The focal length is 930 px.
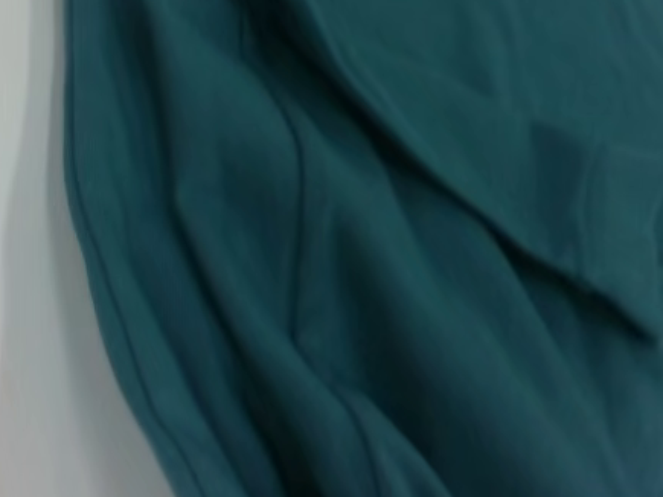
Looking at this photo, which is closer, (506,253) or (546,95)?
(506,253)

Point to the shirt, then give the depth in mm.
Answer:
(416, 237), 267 mm

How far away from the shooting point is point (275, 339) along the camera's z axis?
239mm

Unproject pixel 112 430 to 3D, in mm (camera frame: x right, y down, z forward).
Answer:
(-51, 42, 215)

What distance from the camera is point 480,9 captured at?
359mm

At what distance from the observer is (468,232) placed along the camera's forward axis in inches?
11.04

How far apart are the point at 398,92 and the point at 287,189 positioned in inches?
2.50

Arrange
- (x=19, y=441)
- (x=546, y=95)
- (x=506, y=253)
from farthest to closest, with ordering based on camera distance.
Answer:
(x=546, y=95) → (x=506, y=253) → (x=19, y=441)

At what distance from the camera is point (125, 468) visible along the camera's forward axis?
0.697ft

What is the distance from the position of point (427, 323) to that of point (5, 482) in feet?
0.367

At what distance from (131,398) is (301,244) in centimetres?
6.1

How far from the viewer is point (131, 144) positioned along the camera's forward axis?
24.5cm

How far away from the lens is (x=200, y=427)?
0.719ft

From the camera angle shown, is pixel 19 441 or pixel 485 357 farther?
pixel 485 357

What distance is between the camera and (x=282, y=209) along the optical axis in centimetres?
24.7

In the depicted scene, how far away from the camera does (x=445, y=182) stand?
277 mm

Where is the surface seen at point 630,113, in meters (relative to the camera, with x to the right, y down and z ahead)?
(0.119, -0.054, 0.379)

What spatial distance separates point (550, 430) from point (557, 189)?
0.095 m
